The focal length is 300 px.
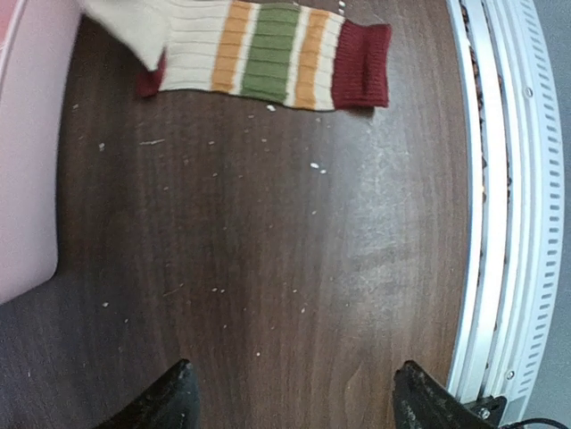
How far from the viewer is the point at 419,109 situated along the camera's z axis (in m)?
0.206

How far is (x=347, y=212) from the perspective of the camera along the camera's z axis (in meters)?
0.207

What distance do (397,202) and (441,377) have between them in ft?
0.536

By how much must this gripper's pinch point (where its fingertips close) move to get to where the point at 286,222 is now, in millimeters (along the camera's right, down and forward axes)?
(-6, -54, 112)

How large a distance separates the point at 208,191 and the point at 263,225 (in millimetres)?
45

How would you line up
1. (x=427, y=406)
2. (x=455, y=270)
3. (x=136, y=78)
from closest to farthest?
(x=427, y=406) < (x=136, y=78) < (x=455, y=270)

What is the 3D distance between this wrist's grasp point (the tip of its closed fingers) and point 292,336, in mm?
121

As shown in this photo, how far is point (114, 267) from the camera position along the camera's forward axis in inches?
7.83

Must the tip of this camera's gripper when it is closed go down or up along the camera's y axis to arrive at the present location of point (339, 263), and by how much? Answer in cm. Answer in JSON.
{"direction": "up", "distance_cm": 2.5}

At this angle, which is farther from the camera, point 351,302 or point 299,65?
point 351,302

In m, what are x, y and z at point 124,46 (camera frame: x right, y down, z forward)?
(-0.136, -0.143, 0.187)

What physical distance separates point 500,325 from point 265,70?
295 mm

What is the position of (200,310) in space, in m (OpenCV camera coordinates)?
(-0.068, 0.063, 0.205)

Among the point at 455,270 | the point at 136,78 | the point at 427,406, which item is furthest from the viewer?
the point at 455,270

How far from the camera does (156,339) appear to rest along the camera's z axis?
20.4 centimetres

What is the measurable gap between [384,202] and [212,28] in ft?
0.596

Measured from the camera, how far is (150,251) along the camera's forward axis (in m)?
0.200

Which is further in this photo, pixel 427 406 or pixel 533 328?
pixel 533 328

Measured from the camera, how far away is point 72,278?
0.197 meters

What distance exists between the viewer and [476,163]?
0.693 ft

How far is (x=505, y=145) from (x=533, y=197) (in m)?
0.056

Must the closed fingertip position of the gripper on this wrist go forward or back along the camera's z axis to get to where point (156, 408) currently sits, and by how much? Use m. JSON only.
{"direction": "back", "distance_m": 0.029}

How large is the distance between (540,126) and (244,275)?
0.980 feet

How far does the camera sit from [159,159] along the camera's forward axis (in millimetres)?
196

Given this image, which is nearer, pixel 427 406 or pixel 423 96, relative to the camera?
pixel 427 406

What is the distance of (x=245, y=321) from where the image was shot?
0.681 feet

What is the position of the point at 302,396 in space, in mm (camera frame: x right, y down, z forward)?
(7, 138, 215)
